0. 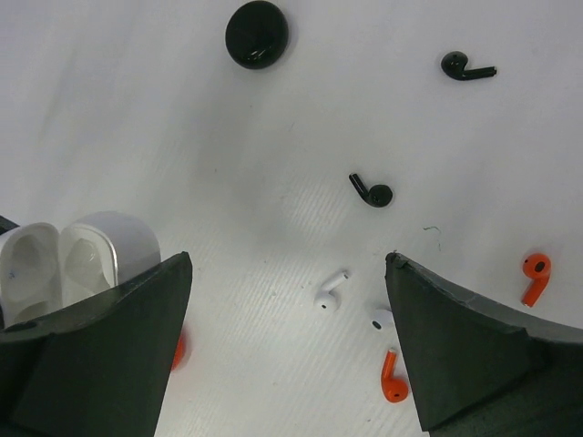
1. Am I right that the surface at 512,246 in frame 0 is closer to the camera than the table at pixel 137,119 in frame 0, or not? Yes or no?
Yes.
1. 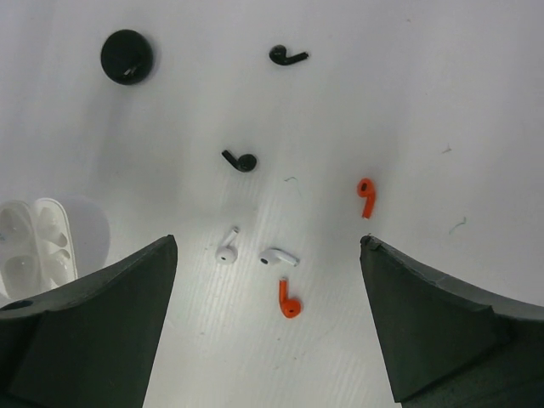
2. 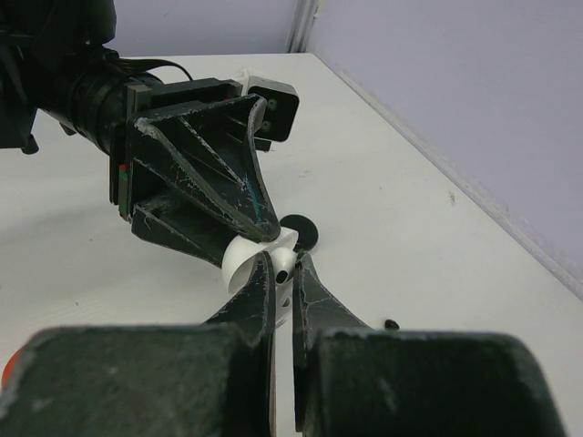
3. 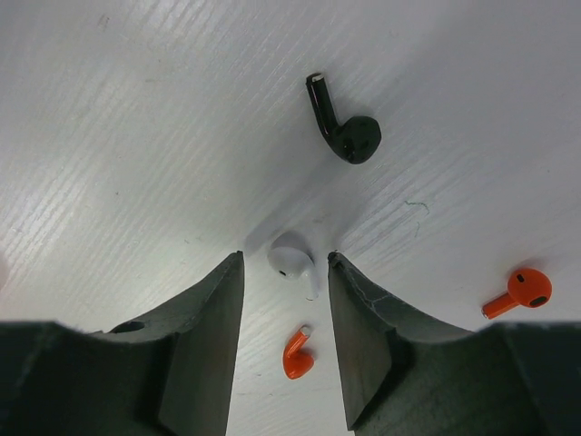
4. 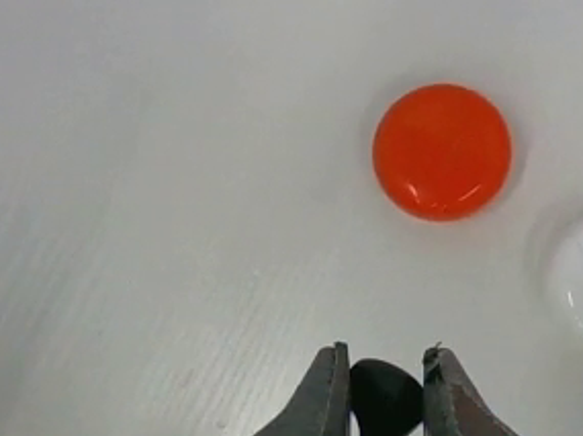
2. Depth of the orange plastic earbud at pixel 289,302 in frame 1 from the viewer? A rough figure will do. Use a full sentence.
From the lens, the orange plastic earbud at pixel 289,302 in frame 1 is about 11 in away.
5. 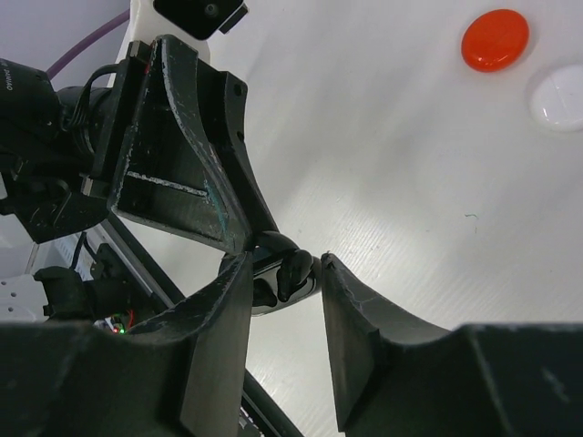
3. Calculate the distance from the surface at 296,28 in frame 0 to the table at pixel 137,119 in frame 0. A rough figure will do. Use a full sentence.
The 3D distance between the surface at 296,28 in frame 0 and the table at pixel 137,119 in frame 0 comes to 6 in.
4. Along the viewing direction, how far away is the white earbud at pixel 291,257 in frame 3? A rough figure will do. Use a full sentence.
The range from the camera to the white earbud at pixel 291,257 in frame 3 is 6 in.
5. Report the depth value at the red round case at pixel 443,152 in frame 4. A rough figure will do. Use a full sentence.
Along the camera's viewing axis, the red round case at pixel 443,152 in frame 4 is 11 in out.
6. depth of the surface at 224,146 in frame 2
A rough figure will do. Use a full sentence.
In camera coordinates, the surface at 224,146 in frame 2 has a depth of 8 in.
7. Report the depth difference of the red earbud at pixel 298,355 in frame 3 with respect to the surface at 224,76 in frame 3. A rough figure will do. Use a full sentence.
Behind the surface at 224,76 in frame 3, at a greater camera distance, sits the red earbud at pixel 298,355 in frame 3, by 3 in.
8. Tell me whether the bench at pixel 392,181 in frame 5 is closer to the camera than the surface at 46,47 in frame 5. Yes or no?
Yes.
